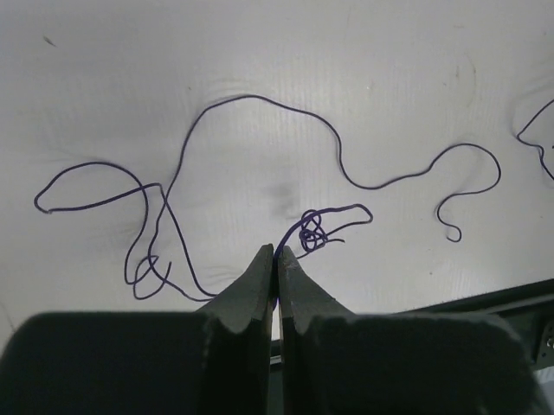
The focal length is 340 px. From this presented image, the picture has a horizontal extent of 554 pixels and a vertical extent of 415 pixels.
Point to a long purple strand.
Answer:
(374, 187)

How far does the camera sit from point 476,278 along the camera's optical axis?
36.6 centimetres

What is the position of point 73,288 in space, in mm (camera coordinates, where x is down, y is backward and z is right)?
(60, -270, -165)

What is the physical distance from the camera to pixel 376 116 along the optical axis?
277 millimetres

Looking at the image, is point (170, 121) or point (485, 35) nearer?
point (170, 121)

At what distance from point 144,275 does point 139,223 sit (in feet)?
0.151

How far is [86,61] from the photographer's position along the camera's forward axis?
0.720 feet

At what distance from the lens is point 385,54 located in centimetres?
26.1

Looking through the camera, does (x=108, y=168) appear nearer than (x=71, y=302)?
Yes

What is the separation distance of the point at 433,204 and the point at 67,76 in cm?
31.2

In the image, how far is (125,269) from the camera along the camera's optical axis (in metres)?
0.274

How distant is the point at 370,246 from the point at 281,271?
0.228 meters

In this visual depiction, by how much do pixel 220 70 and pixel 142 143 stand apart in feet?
0.250

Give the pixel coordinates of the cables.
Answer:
(251, 95)

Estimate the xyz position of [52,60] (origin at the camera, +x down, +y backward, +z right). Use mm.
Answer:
(-98, -215, -145)

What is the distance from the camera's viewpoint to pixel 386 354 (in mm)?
31

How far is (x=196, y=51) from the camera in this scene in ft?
0.760

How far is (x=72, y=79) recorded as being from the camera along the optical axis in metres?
0.221
